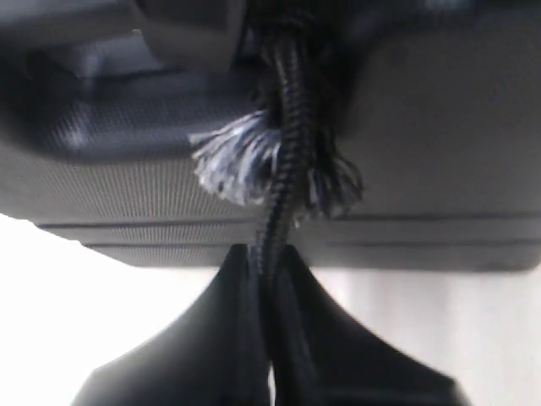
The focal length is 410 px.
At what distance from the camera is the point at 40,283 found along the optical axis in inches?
15.10

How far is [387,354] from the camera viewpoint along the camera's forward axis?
2.53 inches

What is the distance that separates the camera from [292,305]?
0.269 feet

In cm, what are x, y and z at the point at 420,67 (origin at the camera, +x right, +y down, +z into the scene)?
(3.8, -2.9, 10.5)

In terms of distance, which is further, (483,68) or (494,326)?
(494,326)

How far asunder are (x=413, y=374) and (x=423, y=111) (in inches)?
3.25

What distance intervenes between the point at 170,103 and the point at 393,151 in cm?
7.7

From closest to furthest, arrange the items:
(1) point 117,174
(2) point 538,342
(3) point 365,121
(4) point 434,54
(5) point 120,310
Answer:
(4) point 434,54
(3) point 365,121
(1) point 117,174
(2) point 538,342
(5) point 120,310

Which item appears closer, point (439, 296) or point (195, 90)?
point (195, 90)

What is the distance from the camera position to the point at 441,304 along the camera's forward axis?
10.36 inches

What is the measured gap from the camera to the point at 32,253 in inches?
15.61

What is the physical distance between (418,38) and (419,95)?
0.068ft

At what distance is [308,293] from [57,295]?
0.355 m

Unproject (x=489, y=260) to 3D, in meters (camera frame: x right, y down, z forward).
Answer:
(0.128, 0.045, 0.244)

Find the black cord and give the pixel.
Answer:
(296, 127)

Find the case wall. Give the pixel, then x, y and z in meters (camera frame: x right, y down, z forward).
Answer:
(440,160), at (0.060, -0.008, 0.145)

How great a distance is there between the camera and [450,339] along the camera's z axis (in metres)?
0.256

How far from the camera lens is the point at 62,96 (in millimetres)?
145

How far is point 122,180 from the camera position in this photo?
0.534 feet
